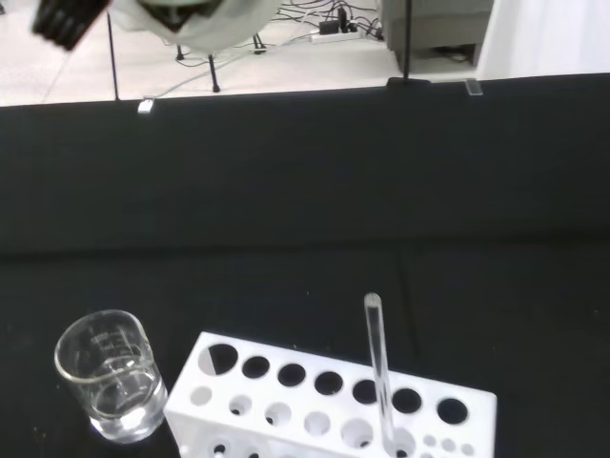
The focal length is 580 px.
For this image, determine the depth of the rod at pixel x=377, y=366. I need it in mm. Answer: 316 mm.
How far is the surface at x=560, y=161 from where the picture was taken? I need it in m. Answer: Looks like 0.744 m.
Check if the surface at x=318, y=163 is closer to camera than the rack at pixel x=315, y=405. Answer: no
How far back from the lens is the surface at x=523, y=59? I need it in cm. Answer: The surface at x=523, y=59 sits about 151.0 cm away.
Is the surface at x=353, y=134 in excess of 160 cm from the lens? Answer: no
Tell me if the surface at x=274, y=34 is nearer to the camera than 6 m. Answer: yes
